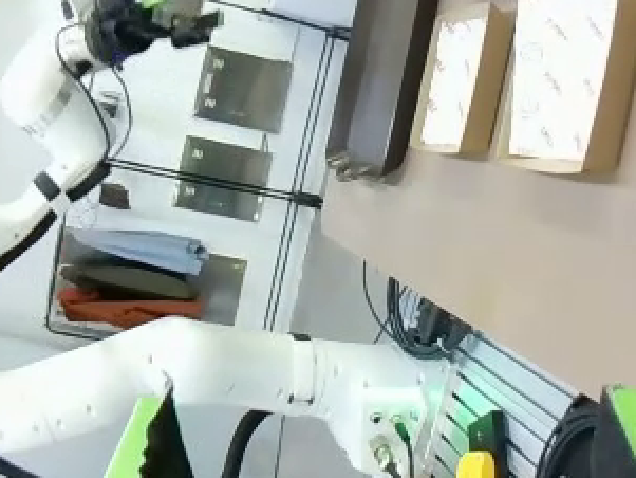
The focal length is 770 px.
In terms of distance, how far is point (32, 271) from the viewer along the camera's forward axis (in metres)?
3.814

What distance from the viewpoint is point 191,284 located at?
13.114ft

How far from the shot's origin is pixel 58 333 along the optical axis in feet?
12.740

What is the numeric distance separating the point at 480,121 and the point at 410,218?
0.173 meters

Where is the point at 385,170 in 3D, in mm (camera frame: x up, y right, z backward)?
(80, 78, -889)

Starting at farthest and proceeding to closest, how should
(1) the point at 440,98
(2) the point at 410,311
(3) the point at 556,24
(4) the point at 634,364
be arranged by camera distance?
(2) the point at 410,311 → (1) the point at 440,98 → (3) the point at 556,24 → (4) the point at 634,364

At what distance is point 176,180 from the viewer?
403.8 centimetres

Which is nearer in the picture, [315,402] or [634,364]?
[634,364]

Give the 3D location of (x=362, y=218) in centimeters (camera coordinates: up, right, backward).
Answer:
(2.5, 5.6, -97.9)

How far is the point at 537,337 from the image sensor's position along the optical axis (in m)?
0.543

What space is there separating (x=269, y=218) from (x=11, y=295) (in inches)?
57.22

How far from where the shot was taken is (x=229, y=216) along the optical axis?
162.98 inches

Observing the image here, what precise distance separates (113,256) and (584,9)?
362.2cm

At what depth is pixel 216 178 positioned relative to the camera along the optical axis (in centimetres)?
409.2

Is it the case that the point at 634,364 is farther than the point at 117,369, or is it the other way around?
the point at 117,369

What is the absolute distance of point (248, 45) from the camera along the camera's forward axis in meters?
4.027

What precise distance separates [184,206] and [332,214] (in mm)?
3059

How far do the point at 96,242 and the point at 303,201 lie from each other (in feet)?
3.773

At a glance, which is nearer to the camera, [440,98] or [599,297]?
[599,297]

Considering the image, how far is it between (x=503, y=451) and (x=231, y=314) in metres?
3.473

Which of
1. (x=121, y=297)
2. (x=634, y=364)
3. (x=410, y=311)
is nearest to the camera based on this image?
(x=634, y=364)

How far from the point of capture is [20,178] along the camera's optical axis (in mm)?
3756

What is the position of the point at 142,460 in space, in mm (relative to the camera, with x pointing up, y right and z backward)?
(-35, -28, -116)
